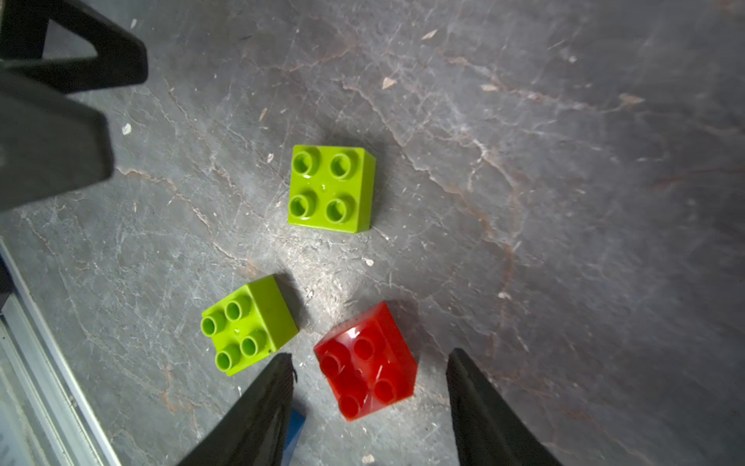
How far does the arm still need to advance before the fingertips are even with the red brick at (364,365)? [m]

0.006 m

